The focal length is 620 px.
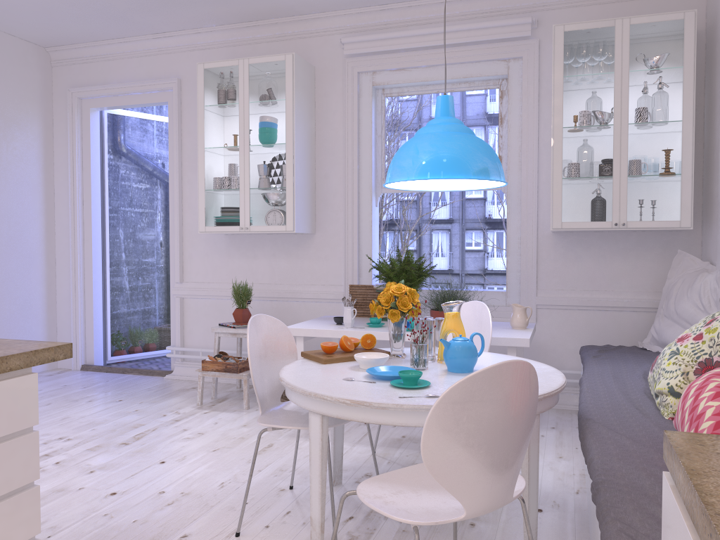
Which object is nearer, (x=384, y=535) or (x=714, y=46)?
(x=384, y=535)

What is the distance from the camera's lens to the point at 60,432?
3812mm

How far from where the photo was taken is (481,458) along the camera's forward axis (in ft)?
5.12

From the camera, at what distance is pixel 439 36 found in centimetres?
451

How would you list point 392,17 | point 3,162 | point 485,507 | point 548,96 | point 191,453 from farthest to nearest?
point 3,162 → point 392,17 → point 548,96 → point 191,453 → point 485,507

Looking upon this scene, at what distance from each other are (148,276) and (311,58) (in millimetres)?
2769

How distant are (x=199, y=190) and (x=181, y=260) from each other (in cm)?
79

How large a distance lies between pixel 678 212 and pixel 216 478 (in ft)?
10.0

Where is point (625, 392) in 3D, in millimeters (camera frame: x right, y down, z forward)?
(1175, 543, 2761)

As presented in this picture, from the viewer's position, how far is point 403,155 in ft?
8.93

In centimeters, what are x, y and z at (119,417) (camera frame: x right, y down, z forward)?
(-159, 98, 414)

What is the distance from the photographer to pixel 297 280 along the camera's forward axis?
5021 mm

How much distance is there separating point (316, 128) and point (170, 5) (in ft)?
4.57

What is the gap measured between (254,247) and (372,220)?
103cm

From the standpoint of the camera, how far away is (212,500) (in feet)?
9.10

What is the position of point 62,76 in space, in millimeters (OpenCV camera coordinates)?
(-2713, -1765, 5682)

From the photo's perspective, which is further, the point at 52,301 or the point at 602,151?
the point at 52,301

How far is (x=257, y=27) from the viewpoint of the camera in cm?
501

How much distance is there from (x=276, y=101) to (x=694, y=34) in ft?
9.03

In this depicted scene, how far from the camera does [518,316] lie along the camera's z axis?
12.7 feet

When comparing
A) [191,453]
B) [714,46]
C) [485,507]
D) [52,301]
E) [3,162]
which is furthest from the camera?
[52,301]

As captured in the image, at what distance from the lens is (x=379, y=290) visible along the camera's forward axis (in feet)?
14.2

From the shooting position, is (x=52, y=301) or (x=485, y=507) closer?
(x=485, y=507)
